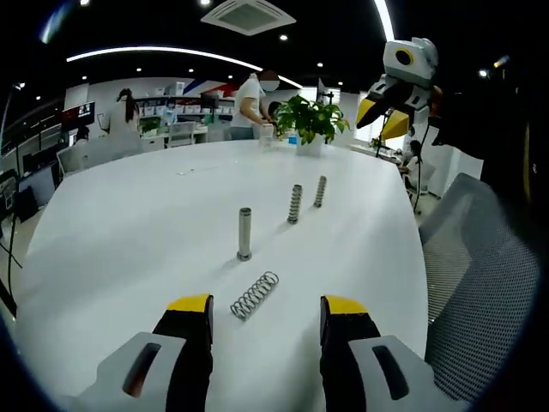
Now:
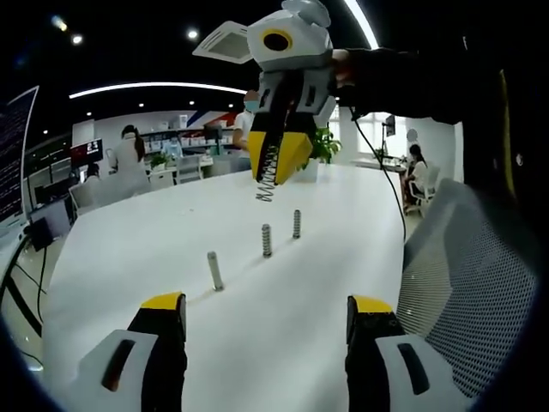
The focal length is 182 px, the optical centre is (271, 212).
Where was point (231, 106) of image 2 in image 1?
[230, 77]
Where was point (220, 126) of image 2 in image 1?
[217, 96]
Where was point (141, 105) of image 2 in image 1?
[138, 69]
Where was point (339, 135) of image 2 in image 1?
hidden
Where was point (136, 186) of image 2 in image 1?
[127, 149]
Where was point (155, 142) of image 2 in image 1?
[149, 108]
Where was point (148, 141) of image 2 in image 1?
[142, 106]
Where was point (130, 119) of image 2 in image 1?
[126, 84]
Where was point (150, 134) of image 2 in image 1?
[144, 99]
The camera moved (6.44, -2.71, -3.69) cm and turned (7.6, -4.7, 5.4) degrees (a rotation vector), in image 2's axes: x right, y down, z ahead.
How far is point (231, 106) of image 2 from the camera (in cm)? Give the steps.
In image 1: (230, 77)
Lens distortion: too large to triangulate
Depth: about 573.3 cm
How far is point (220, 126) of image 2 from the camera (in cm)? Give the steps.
In image 1: (217, 96)
Lens distortion: too large to triangulate
Depth: about 420.6 cm
